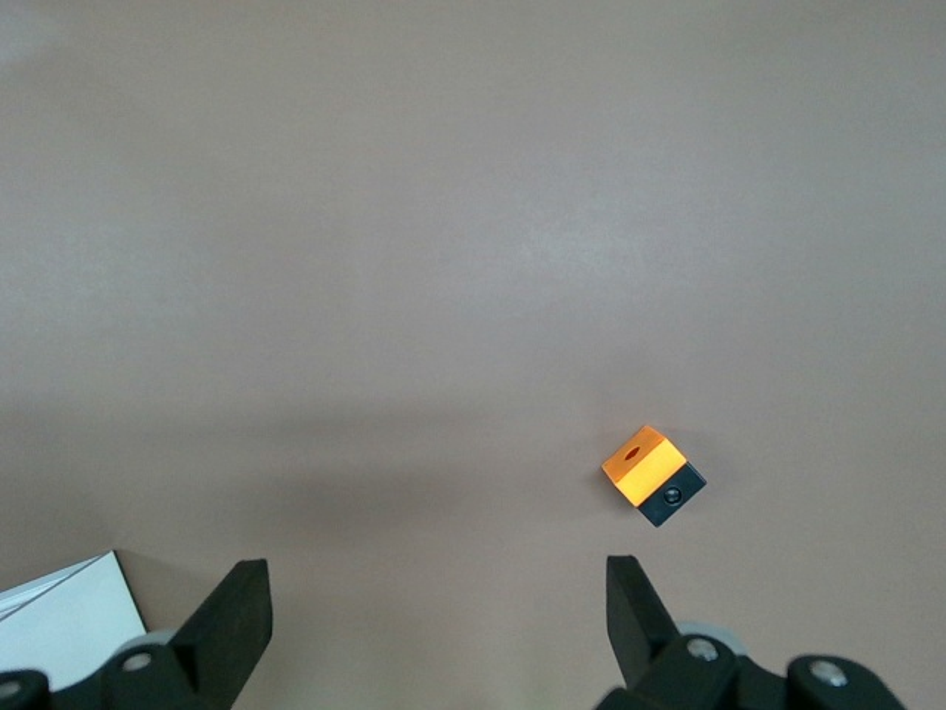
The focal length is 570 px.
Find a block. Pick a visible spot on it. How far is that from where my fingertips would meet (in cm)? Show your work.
Where the fingertips would meet: at (438, 565), depth ≈ 16.4 cm
Block: at (648, 469), depth ≈ 58.4 cm
Ahead = object depth − fingertip depth = 58.4 − 16.4 = 42.0 cm
Right of the fingertips ≈ 18.6 cm
Down from the fingertips ≈ 5.5 cm
Total distance = √(ahead² + right² + down²) = √(42.0² + 18.6² + 5.5²) = 46.3 cm
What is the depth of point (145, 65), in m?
0.634
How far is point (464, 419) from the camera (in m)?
0.660
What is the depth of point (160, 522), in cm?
67.7
